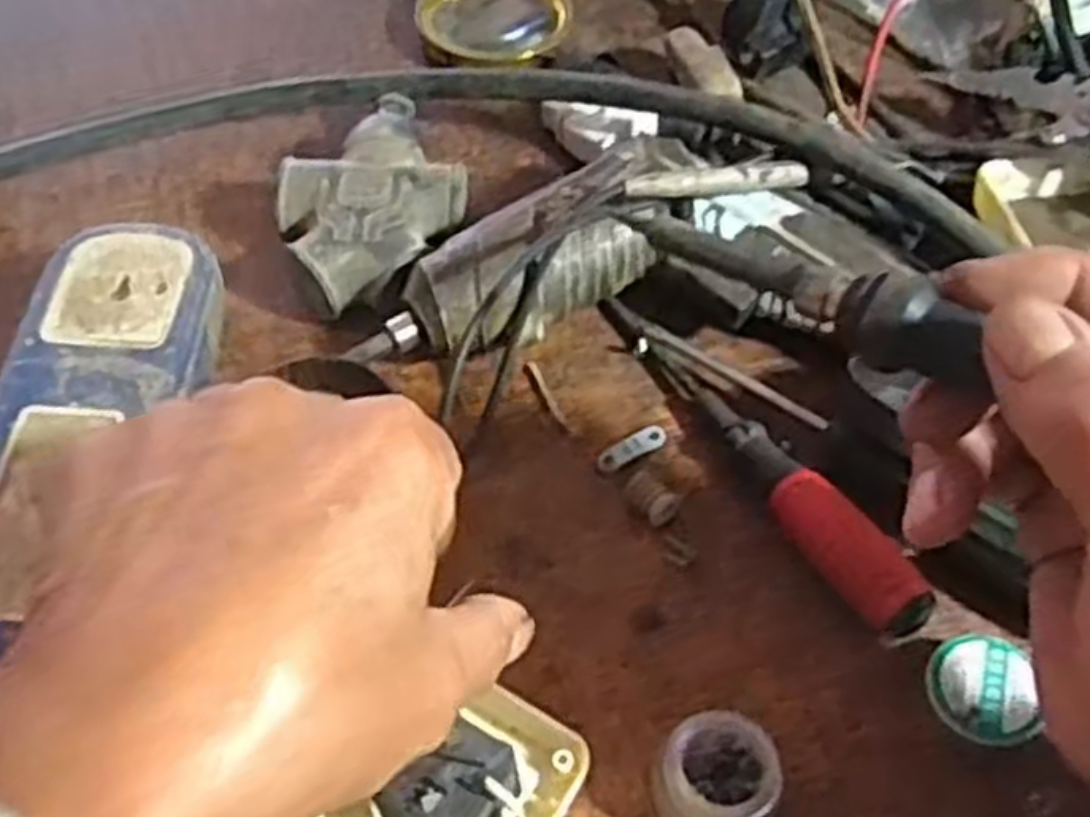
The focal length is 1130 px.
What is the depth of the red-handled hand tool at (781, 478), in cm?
36.7
